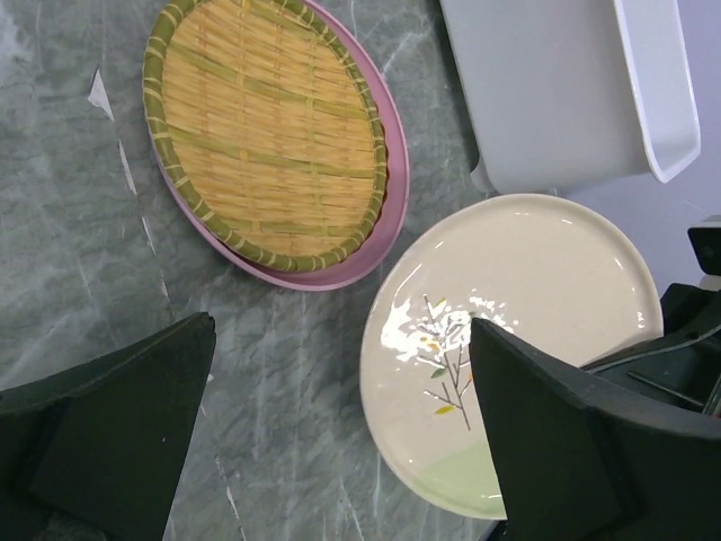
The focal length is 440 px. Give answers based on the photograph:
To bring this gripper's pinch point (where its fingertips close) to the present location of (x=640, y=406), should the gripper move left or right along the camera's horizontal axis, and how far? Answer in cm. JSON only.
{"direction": "right", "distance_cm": 5.5}

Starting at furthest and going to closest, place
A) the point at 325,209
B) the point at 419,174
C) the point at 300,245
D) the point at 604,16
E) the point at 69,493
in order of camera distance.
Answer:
the point at 419,174, the point at 604,16, the point at 325,209, the point at 300,245, the point at 69,493

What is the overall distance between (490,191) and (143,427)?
1.436 feet

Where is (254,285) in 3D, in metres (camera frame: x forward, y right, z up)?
(0.278, -0.066, -0.008)

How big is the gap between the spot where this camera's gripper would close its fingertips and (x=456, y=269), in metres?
0.13

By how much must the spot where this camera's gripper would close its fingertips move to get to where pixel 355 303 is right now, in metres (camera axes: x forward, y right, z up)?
(0.187, 0.003, -0.005)

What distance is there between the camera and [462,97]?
475 millimetres

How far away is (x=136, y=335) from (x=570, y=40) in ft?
1.25

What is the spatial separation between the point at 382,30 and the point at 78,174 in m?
0.29

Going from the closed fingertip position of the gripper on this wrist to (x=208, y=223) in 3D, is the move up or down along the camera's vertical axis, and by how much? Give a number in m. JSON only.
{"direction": "up", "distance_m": 0.043}

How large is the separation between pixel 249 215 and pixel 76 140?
0.303 feet

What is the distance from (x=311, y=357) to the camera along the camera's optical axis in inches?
11.94

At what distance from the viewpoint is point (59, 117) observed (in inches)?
8.41

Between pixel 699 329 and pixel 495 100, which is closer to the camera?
pixel 699 329

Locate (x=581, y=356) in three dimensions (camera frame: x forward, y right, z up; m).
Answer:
(0.290, 0.148, -0.055)

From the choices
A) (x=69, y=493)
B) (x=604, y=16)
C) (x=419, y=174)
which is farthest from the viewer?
(x=419, y=174)

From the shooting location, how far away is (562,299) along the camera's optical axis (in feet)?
0.93

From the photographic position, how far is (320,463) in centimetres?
30.0

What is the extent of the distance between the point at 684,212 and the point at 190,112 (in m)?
0.66

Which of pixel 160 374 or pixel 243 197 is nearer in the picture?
pixel 160 374

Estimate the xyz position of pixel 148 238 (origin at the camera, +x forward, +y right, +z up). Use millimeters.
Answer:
(237, -114, 19)

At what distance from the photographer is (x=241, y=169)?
0.842 feet

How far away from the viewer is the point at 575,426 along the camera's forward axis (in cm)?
7.6

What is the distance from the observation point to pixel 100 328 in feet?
0.71

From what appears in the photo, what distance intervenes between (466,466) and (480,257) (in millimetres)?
133

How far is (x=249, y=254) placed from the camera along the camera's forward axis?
0.788 ft

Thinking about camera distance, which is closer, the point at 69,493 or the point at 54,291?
the point at 69,493
